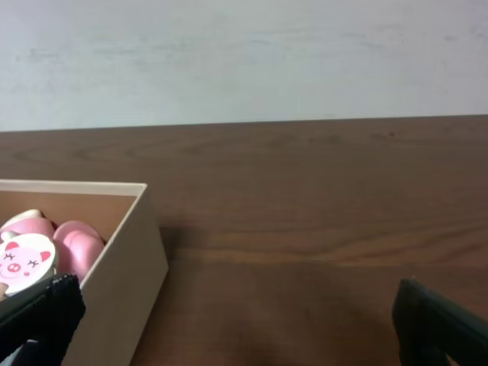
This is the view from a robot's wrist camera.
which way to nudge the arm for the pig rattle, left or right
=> Left
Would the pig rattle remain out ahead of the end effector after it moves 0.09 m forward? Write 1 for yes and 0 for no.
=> 1
